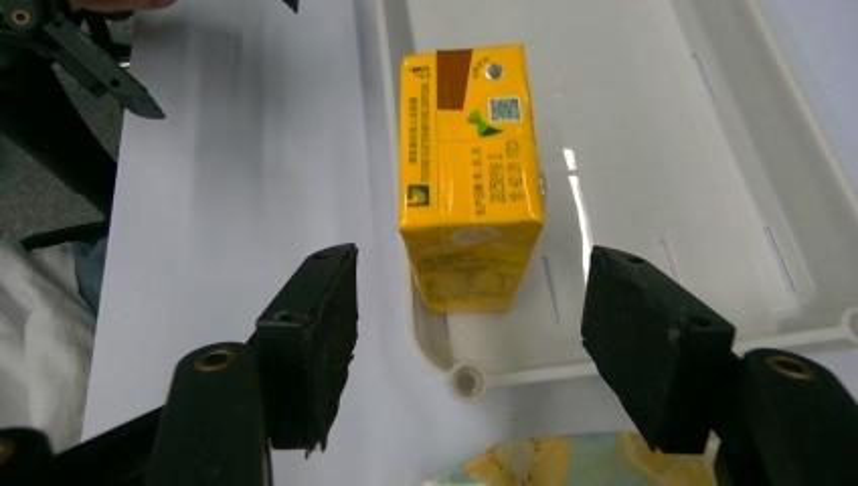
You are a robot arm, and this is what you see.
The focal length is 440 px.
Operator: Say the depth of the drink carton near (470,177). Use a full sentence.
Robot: Relative to the camera, the drink carton near (470,177) sits at a depth of 5.0 inches.
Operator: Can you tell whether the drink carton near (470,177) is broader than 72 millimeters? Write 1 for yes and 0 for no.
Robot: 0
